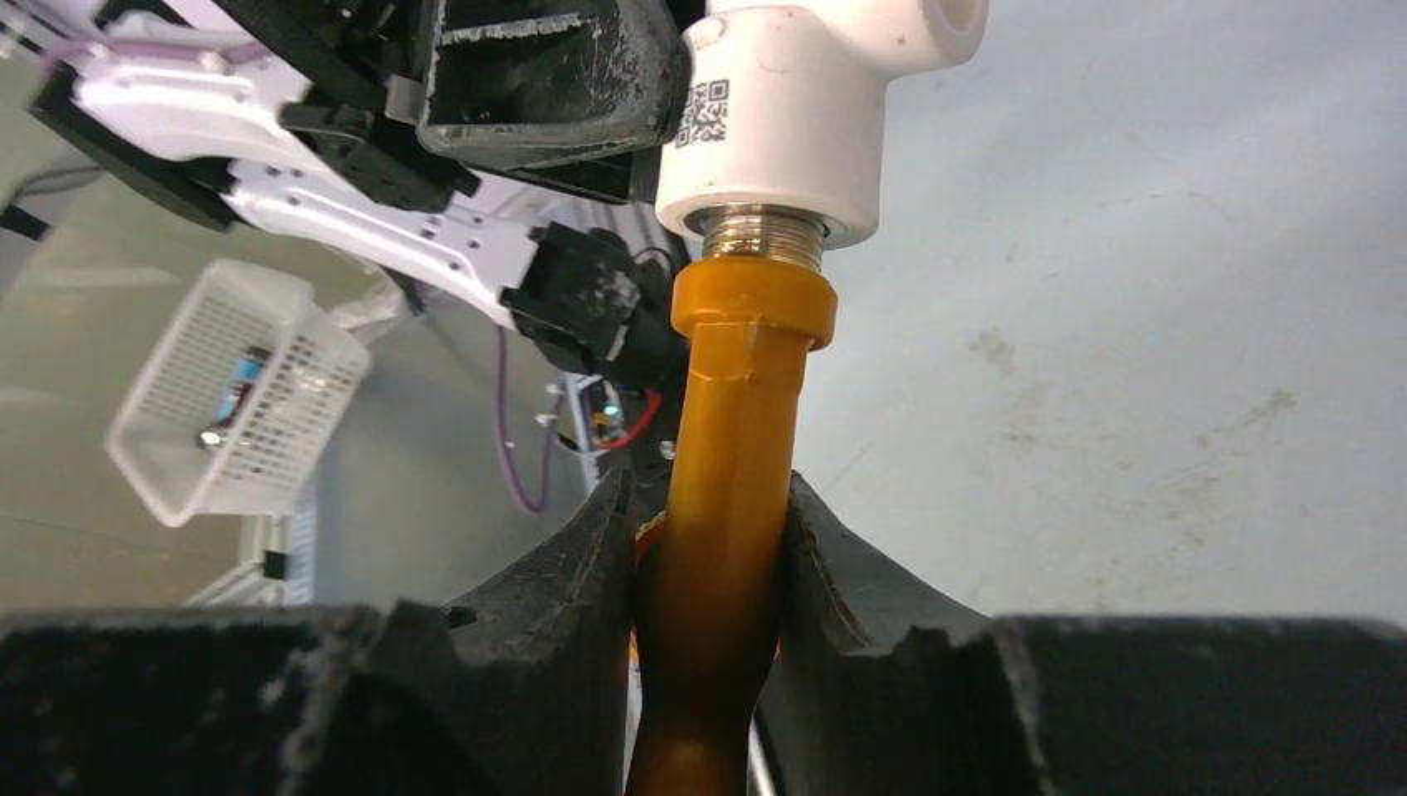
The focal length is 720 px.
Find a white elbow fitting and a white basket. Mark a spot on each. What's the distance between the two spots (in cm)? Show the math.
White elbow fitting: at (798, 62), depth ≈ 10.5 cm
White basket: at (246, 310), depth ≈ 92.6 cm
Difference in the image plane ≈ 62.3 cm
Depth difference = 92.6 - 10.5 = 82.1 cm
Straight-line distance = √(difference in the image plane² + depth difference²) = √(62.3² + 82.1²) = 103.1 cm
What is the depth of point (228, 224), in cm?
45.0
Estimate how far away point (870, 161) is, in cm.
11.2
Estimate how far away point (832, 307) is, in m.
0.113
